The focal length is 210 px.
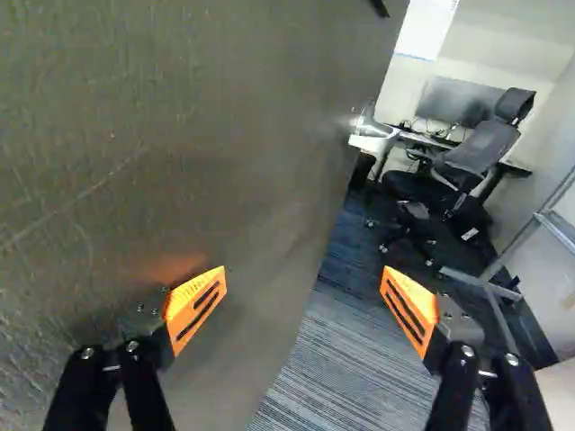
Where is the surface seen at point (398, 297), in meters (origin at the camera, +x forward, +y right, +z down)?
(0.149, 0.080, 0.059)

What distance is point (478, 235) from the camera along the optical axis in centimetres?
203.9

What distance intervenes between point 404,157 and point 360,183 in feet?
1.886

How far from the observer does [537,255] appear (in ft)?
4.527

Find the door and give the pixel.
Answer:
[171,134]

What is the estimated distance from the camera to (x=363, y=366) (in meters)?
0.965

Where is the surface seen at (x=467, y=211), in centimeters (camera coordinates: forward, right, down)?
(217.7, 190.0, -3.8)

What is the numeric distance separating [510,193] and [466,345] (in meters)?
2.738

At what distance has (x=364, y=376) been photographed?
930 mm

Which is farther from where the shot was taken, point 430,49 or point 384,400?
point 430,49

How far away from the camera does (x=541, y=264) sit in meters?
1.324

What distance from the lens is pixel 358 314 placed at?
1.195 m

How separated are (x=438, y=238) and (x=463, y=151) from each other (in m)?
0.859

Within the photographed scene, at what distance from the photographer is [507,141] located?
4.150ft

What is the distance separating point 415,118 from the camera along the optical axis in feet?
7.582

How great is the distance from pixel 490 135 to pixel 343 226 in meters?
1.196

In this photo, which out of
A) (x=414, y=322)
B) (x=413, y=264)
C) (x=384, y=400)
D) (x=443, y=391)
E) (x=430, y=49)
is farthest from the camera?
(x=430, y=49)

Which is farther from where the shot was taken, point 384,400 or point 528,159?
point 528,159
